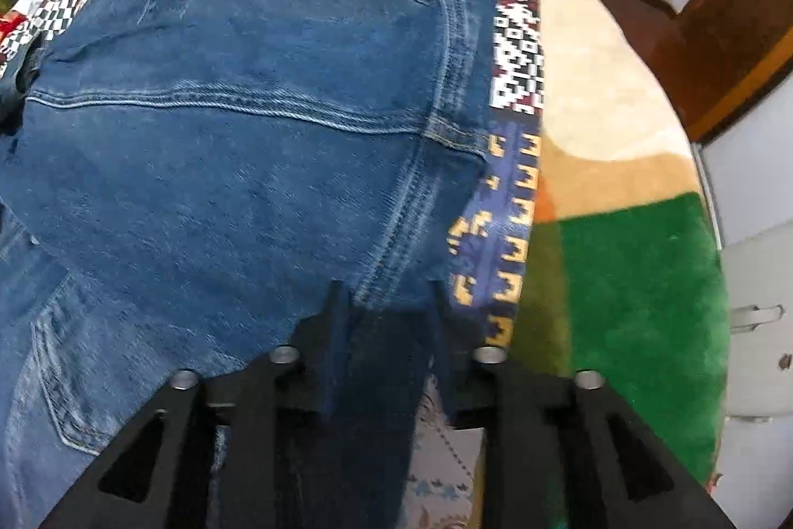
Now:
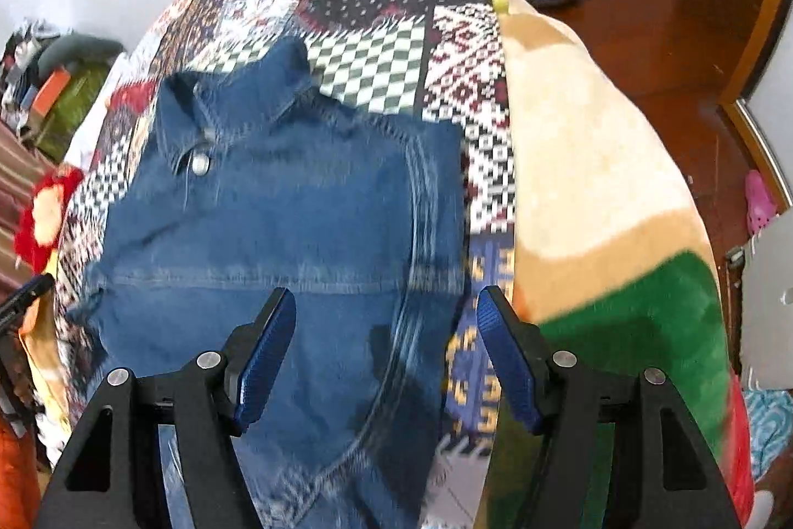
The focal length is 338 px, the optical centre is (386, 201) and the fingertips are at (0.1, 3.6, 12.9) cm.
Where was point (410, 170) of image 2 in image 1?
[445, 15]
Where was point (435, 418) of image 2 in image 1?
[438, 320]
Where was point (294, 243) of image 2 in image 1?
[275, 67]
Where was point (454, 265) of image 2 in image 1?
[482, 127]
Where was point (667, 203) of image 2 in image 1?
[680, 149]
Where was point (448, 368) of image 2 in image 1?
[452, 254]
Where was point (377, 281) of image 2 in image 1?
[383, 120]
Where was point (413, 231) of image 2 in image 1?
[438, 77]
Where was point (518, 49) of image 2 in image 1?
out of view
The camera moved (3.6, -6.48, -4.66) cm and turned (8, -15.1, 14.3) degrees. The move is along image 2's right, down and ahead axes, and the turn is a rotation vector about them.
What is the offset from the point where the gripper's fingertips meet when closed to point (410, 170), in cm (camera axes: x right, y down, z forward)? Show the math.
Same point in image 1: (445, 15)
Lens distortion: too large to triangulate
Depth ≈ 22.2 cm
Right of the camera = (x - centre x) × depth / focal length = (410 - 386) × 22.2 / 338 = 1.6 cm
Down from the camera = (y - centre y) × depth / focal length = (170 - 201) × 22.2 / 338 = -2.0 cm
Offset = (right, down, depth) - fingertips = (1.6, -2.0, 22.2) - (0.1, 3.6, 12.9) = (1.5, -5.6, 9.3) cm
If I closed now, would that point be between the fingertips? no
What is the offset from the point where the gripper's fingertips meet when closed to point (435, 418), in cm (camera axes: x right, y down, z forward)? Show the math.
Same point in image 1: (438, 320)
Lens distortion: noticeable, but triangulation still works here
With the camera's turn undone = (438, 320) rotated by (-8, 15.1, -14.3) degrees = (581, 359)
Disparity in x = 581 - 435 = 146 px
Pixels from centre = 581 - 386 = 195 px
Depth = (focal length × move right - pixels from centre × move ahead) / disparity = (338 × 3.6 - 195 × (-4.66)) / 146 = (1216.8 - (-908.7)) / 146 = 2125.5 / 146 = 14.6 cm
Right of the camera ≈ 2.5 cm
Down from the camera ≈ 11.1 cm
Offset = (right, down, depth) - fingertips = (2.5, 11.1, 14.6) - (0.1, 3.6, 12.9) = (2.4, 7.5, 1.7) cm
If I closed now, would that point be between the fingertips? no
